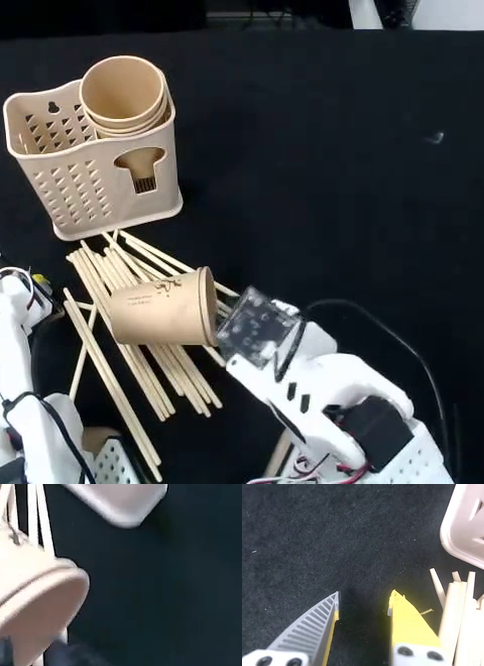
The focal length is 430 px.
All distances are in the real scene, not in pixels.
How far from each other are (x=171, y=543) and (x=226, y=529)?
46mm

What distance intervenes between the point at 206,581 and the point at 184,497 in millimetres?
64

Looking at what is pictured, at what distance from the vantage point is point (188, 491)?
0.313 m

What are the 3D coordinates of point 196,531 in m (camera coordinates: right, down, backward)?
(0.049, -0.029, -0.298)

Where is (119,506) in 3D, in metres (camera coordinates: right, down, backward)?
(-0.001, -0.044, -0.277)

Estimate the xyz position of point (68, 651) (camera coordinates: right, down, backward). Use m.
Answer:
(-0.015, 0.022, -0.122)

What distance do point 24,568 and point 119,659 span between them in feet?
0.358

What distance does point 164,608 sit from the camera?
26.1 cm

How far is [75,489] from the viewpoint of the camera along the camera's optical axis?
27.5cm

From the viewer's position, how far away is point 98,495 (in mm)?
277

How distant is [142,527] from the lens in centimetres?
28.2

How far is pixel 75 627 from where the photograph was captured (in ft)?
0.765

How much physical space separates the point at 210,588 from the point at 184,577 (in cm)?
1.7

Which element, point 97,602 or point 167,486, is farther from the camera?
point 167,486

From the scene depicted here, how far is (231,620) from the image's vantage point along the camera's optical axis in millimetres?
275

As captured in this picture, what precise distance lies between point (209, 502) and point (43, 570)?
197 millimetres

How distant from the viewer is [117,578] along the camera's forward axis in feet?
0.846

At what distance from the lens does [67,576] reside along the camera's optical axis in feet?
0.485

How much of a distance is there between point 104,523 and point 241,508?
0.107 m
